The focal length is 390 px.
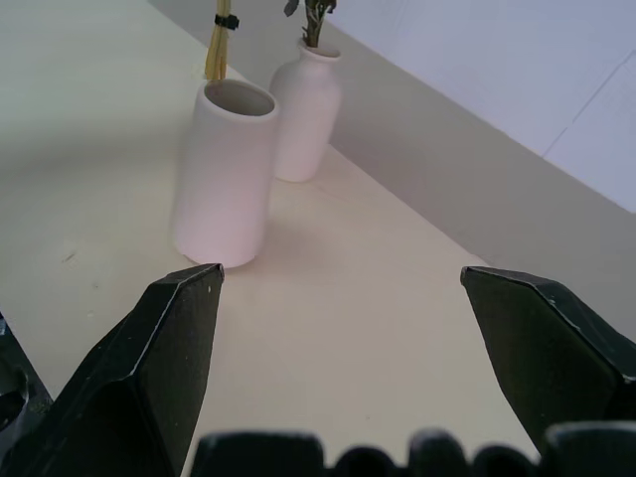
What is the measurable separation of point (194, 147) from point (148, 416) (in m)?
0.233

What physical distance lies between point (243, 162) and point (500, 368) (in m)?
0.212

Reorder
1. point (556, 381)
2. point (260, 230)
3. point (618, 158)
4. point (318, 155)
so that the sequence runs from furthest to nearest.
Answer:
point (618, 158) → point (318, 155) → point (260, 230) → point (556, 381)

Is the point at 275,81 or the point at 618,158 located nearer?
the point at 275,81

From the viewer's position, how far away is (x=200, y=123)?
0.835ft

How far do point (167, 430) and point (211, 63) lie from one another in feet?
0.800

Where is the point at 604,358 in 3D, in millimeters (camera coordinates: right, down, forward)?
(45, 19, 60)

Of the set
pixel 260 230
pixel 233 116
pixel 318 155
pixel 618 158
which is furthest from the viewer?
pixel 618 158

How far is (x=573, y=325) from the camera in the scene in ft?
0.216

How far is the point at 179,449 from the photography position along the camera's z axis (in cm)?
7.0

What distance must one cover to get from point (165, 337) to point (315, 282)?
28.6 cm

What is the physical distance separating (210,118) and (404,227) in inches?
10.97

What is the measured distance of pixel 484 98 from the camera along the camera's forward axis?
0.724 meters

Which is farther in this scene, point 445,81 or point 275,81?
point 445,81

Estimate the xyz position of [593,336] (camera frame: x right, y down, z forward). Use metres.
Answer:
(0.046, 0.016, 0.064)

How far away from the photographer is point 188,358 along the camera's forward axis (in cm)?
7.7

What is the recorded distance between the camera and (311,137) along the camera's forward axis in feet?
1.349

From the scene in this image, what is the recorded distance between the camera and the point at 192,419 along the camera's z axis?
0.078 meters

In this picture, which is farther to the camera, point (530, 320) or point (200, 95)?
point (200, 95)

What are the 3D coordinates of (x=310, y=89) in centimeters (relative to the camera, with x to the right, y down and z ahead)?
(-0.2, -14.4, 38.0)

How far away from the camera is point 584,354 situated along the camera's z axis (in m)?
0.063

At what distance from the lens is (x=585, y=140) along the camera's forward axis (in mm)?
642

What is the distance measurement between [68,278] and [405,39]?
2.460 feet
